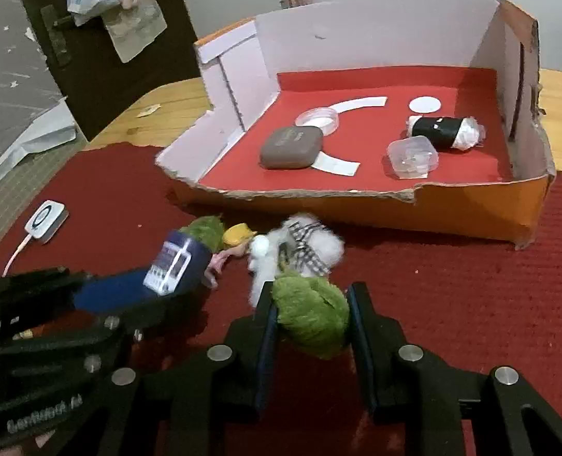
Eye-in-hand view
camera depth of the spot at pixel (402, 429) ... 11.6 cm
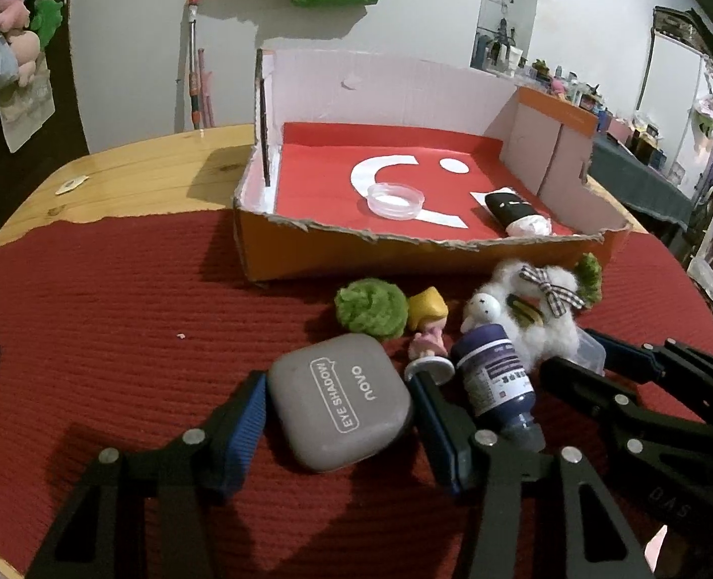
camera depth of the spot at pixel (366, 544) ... 8.2 cm
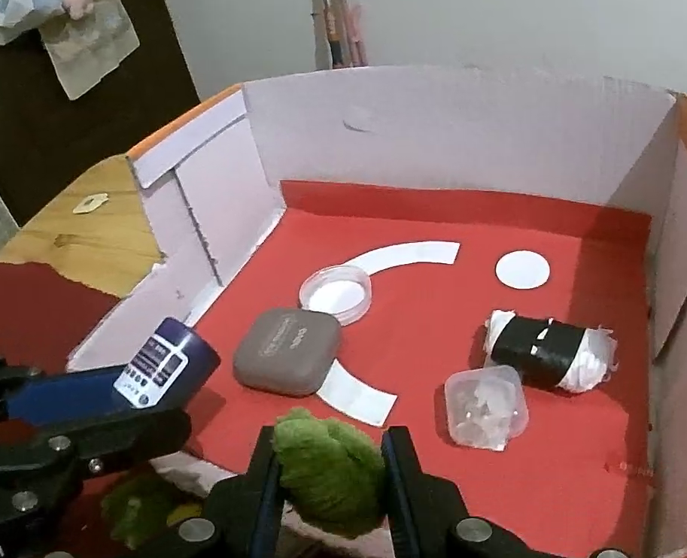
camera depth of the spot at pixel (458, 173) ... 28.1 cm
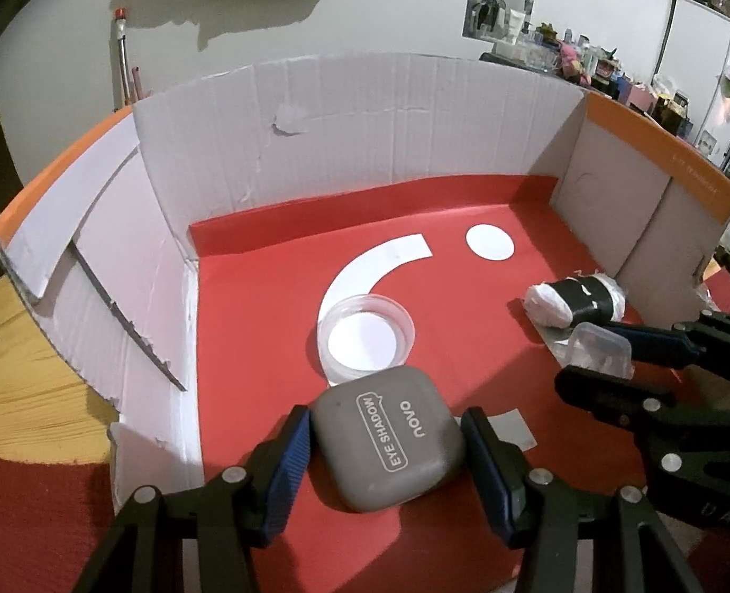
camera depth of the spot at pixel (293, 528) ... 9.2 cm
